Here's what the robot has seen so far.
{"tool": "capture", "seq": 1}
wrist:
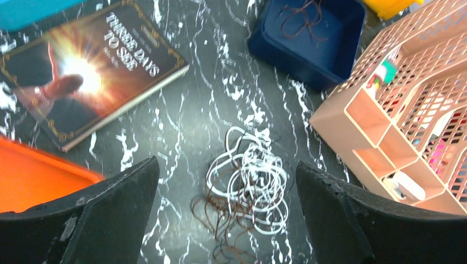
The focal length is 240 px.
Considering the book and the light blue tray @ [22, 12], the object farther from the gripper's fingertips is the light blue tray.
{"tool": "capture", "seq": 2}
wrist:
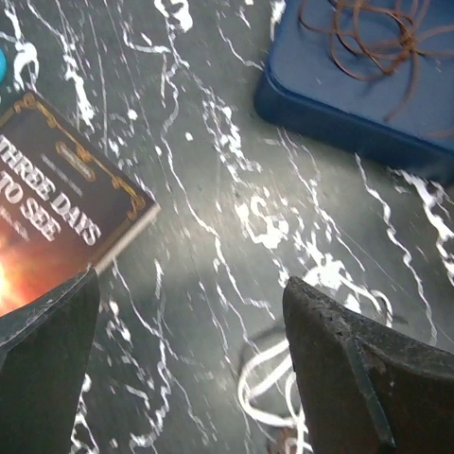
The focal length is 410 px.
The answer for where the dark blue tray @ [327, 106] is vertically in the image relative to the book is up.
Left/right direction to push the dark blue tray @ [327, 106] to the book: left.
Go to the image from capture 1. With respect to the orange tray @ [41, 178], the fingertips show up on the right side of the frame.
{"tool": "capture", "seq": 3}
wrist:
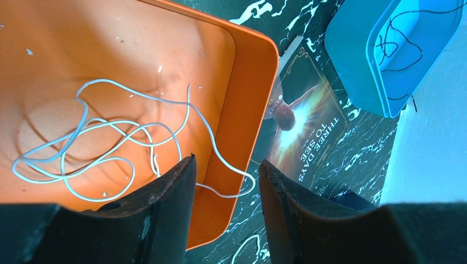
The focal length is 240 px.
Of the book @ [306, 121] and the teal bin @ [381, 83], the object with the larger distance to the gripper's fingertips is the teal bin.
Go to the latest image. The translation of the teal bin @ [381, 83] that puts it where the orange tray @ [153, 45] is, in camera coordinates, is 238 mm to the left, 5 mm up and 109 mm back.
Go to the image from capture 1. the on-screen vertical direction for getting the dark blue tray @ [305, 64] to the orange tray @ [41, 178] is down
